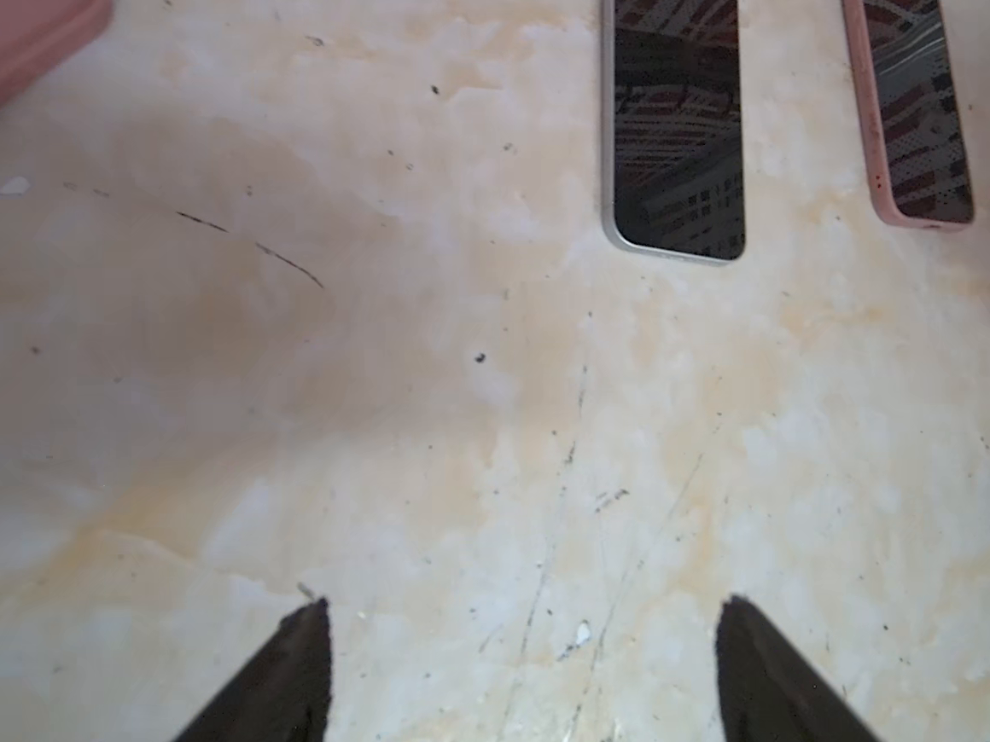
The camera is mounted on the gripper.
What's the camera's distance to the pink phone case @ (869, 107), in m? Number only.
0.313
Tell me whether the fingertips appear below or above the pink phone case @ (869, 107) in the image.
below
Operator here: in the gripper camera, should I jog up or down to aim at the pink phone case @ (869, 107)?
up
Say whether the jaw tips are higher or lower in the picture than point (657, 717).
higher
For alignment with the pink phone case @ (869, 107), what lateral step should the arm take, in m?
right by 0.190
